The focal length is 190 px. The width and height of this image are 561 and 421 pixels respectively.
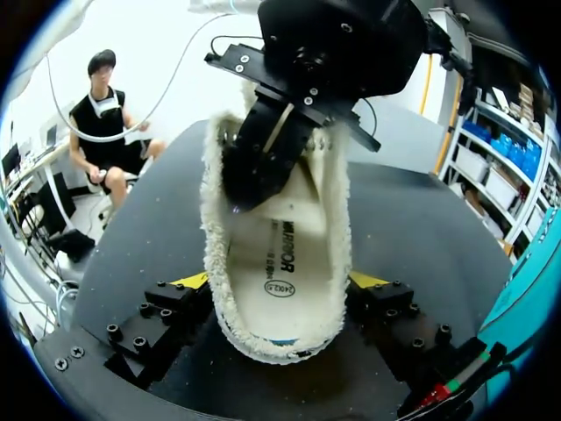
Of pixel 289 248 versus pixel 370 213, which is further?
pixel 370 213

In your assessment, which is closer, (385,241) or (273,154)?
(273,154)

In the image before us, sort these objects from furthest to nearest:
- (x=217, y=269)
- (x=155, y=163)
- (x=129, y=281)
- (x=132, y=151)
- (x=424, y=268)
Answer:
1. (x=132, y=151)
2. (x=155, y=163)
3. (x=424, y=268)
4. (x=129, y=281)
5. (x=217, y=269)

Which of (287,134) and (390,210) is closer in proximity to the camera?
(287,134)

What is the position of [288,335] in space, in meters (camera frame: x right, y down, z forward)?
(0.004, 0.061, 0.074)

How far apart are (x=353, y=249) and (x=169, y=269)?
160mm

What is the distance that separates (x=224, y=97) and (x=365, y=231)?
1.463m

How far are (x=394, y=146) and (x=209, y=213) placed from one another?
383 mm

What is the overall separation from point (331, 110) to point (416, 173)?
401 mm

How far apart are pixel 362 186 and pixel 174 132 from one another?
5.205ft

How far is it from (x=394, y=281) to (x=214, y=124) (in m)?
0.185

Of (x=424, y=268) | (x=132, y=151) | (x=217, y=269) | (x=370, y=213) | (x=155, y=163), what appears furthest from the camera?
(x=132, y=151)

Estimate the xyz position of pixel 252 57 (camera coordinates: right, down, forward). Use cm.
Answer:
(-1.7, -9.2, 8.5)

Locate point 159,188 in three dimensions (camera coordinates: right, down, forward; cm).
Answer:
(-16.2, -2.6, 20.9)

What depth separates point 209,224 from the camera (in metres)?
0.090

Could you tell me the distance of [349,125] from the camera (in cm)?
10.9

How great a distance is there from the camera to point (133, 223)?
153mm

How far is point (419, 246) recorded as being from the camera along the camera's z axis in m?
0.166

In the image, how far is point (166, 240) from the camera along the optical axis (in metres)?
0.144

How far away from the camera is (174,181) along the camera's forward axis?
0.738 feet

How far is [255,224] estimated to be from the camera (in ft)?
0.424

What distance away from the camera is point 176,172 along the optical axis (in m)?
0.246

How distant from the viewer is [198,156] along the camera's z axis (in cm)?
29.4
